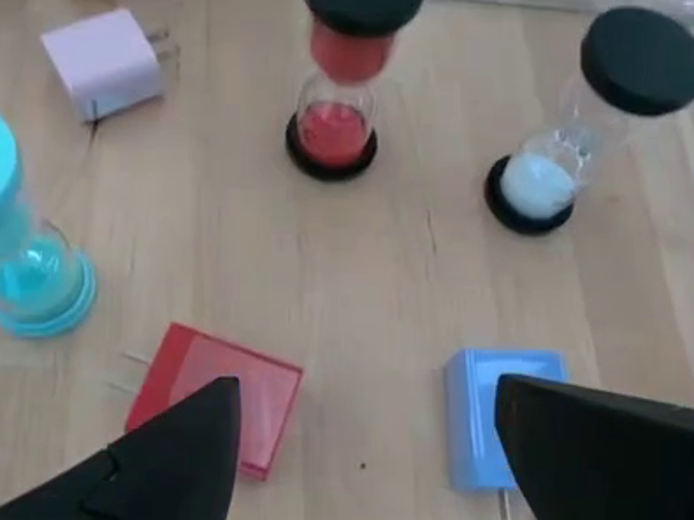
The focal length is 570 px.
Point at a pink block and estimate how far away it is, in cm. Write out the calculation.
Pixel: (111, 62)
Opposite edges: (61, 81), (150, 44)
Span in the image = √((150 - 61)² + (81 - 44)²) = 96 px
Real span ≈ 4.4 cm
Distance from the camera = focal length × real span / span in the image = 570 × 4.4 / 96 = 26.1 cm
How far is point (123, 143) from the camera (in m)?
0.279
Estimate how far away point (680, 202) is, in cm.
31.1
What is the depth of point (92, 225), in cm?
26.1
